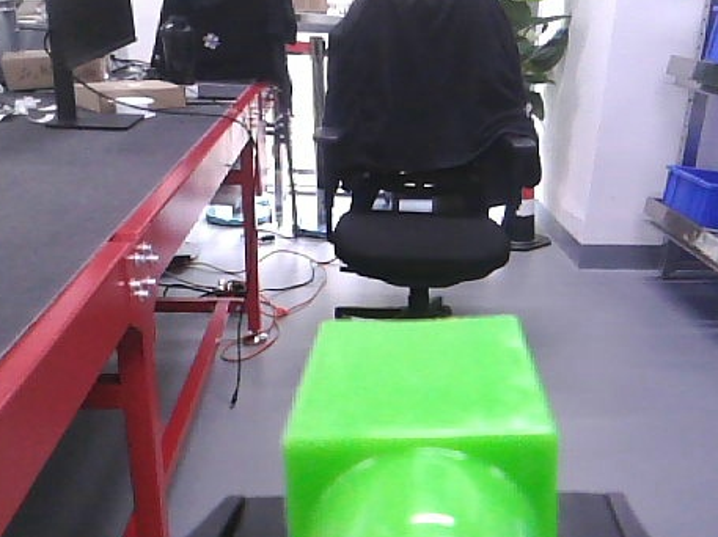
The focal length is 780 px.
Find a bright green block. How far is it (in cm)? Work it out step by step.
Location: (420, 442)
Edges: (291, 529), (554, 525)
Apparent span = sqrt((554 - 291)^2 + (529 - 525)^2) = 263 px
Actual span: about 3.0 cm
Distance from the camera = focal length * actual span / apparent span = 780 * 3.0 / 263 = 8.9 cm
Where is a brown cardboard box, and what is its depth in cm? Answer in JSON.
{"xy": [168, 96], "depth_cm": 194.5}
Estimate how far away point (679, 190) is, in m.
2.777
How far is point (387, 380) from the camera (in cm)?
10.0
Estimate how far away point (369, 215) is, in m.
2.319
